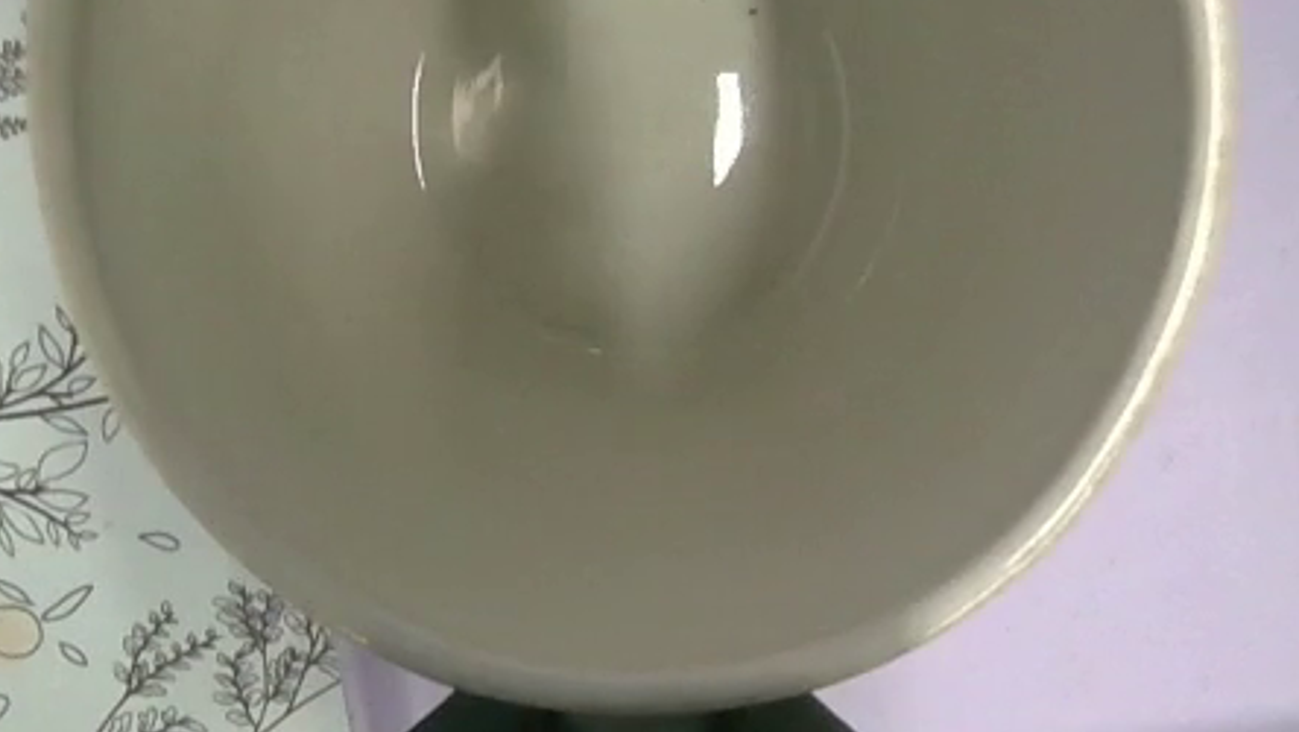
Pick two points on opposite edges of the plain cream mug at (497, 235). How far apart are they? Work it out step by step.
Physical span ~ 8.0 cm
Endpoints: (51, 235), (1212, 235)
Span in pixels = 1212 - 51 = 1161 px
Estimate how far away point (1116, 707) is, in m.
0.19
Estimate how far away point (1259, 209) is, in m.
0.17
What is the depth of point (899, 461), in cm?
9.9
